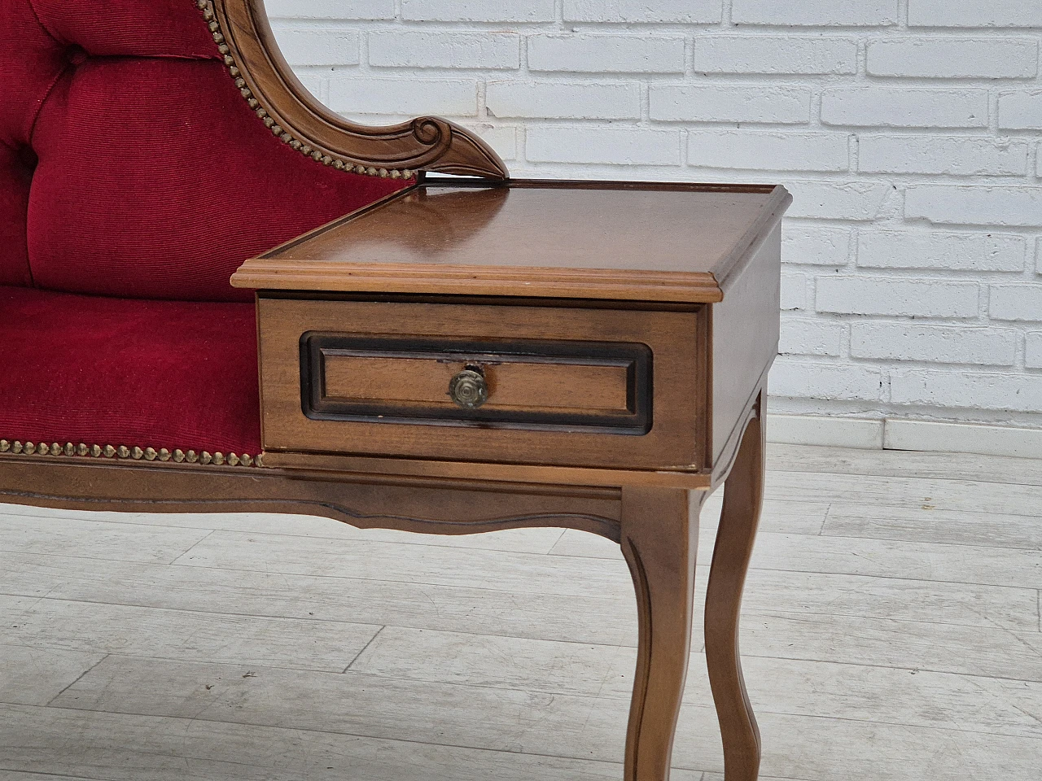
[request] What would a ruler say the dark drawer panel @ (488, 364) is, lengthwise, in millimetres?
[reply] ~259mm
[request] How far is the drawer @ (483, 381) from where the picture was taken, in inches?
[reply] ~58.8in
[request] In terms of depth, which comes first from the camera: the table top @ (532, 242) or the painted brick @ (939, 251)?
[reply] the table top
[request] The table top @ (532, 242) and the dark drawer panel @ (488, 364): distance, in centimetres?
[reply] ~14.9cm
